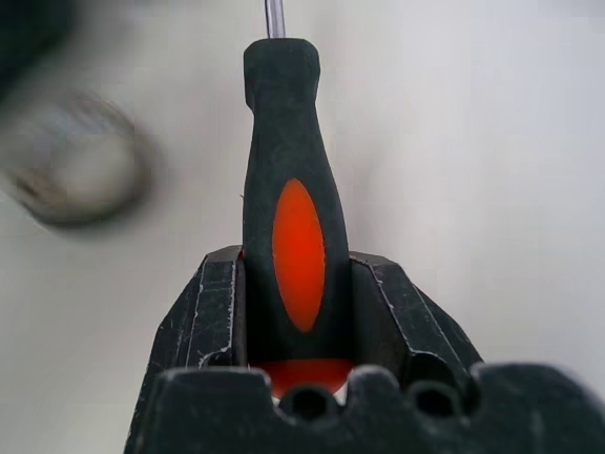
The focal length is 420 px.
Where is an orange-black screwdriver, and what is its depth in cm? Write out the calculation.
Location: (295, 244)
Edge pixels: (244, 199), (337, 195)
Size in the image = √((337 − 244)² + (199 − 195)²) = 93 px
Actual size ≈ 2.0 cm
Depth = focal length × actual size ÷ size in the image = 420 × 2.0 ÷ 93 = 9.0 cm
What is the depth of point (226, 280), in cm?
7.6
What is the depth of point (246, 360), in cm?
6.8
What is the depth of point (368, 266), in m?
0.080
